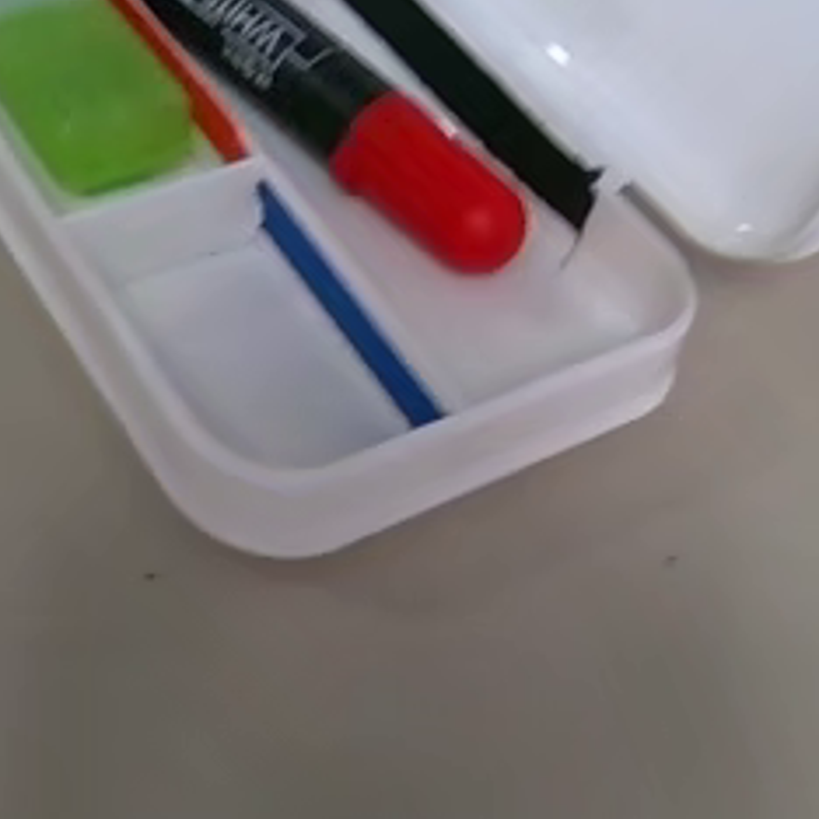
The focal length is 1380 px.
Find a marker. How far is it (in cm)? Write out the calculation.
Position in the image: (376, 138)
Endpoints: (252, 97), (314, 26)
Span in pixels = √((314 - 252)² + (97 - 26)²) = 94 px
Real span ≈ 1.5 cm
Distance from the camera = focal length × real span / span in pixels = 1380 × 1.5 / 94 = 22.0 cm
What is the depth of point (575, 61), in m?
0.222
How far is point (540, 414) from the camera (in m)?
0.189
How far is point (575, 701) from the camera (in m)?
0.177
